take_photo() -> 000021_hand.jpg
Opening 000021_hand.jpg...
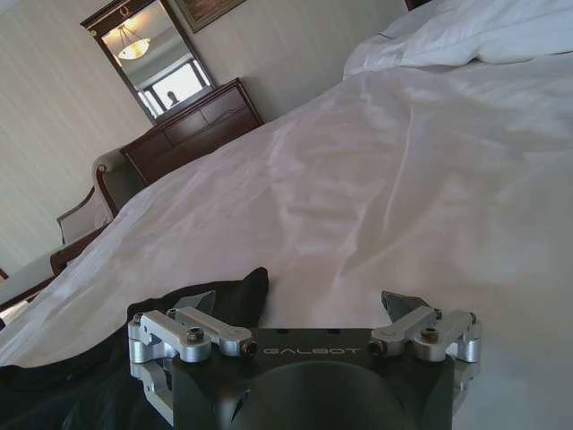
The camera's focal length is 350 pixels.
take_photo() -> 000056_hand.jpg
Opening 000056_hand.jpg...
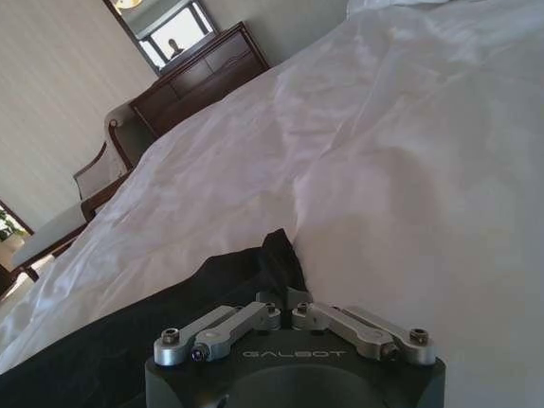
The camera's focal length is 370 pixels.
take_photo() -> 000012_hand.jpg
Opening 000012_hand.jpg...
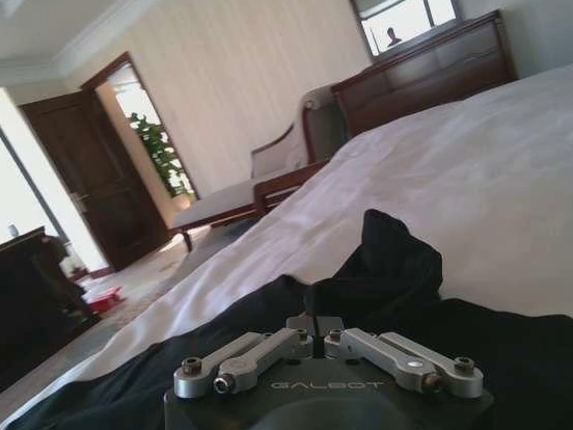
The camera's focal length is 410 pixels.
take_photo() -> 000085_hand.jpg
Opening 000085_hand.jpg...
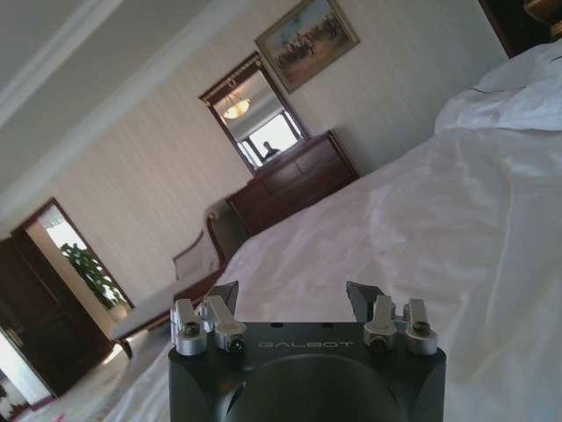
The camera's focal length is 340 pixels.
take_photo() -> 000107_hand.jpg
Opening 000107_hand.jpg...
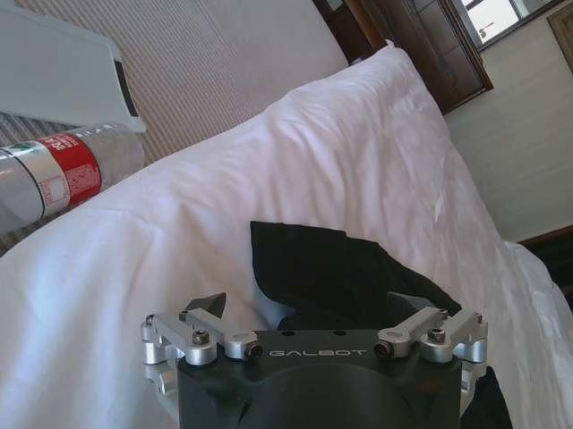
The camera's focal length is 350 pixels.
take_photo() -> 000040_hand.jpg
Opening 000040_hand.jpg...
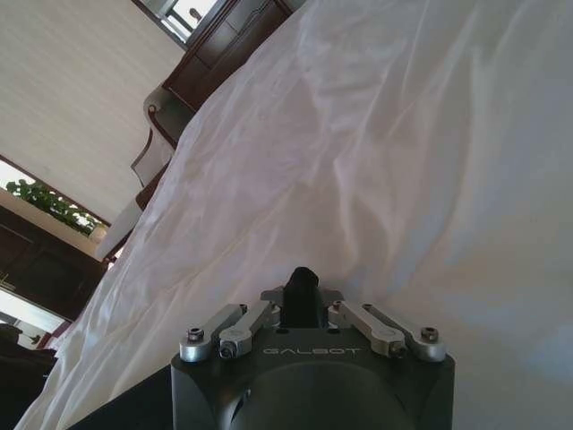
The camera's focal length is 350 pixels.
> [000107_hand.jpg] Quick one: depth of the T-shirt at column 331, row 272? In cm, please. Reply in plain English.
Roughly 32 cm.
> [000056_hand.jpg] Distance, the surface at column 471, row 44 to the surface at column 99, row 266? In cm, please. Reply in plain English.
Looks like 65 cm.
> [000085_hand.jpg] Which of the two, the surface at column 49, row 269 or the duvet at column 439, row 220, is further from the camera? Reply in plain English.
It's the surface at column 49, row 269.
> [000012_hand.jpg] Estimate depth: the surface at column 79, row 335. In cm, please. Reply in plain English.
The surface at column 79, row 335 sits about 299 cm away.
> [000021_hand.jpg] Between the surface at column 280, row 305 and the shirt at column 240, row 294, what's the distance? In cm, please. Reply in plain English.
Best guess: 4 cm.
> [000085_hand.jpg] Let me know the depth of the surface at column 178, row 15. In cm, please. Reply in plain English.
Roughly 309 cm.
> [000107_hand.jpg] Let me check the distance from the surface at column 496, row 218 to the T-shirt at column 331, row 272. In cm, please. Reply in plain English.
My estimate is 372 cm.
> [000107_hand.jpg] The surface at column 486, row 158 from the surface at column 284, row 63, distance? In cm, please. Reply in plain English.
Just about 299 cm.
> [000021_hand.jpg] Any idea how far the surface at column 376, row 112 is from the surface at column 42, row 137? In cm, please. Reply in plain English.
I get 368 cm.
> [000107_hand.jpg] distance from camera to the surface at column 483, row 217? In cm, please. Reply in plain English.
Depth: 123 cm.
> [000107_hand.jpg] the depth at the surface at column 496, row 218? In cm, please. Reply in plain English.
Around 344 cm.
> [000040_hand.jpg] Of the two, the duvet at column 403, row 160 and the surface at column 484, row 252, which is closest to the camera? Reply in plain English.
The surface at column 484, row 252 is nearer the lens.
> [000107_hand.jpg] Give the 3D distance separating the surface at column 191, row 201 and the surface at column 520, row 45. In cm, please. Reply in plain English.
It's about 347 cm.
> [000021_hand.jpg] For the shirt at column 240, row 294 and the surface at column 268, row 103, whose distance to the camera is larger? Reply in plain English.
The surface at column 268, row 103, by depth.
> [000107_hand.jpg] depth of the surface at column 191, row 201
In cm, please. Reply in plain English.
Roughly 25 cm from the viewpoint.
